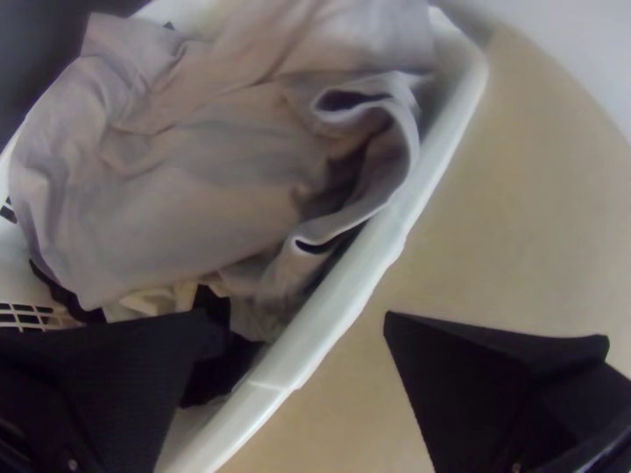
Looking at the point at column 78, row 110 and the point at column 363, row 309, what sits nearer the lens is the point at column 363, row 309.
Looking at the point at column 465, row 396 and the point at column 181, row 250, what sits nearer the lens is the point at column 465, row 396.
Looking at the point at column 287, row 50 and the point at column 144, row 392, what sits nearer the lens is the point at column 144, row 392.
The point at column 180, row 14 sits 12.1 inches from the camera.
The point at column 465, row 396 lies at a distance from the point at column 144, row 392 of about 3.2 inches.
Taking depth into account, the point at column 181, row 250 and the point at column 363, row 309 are 5.6 inches apart.
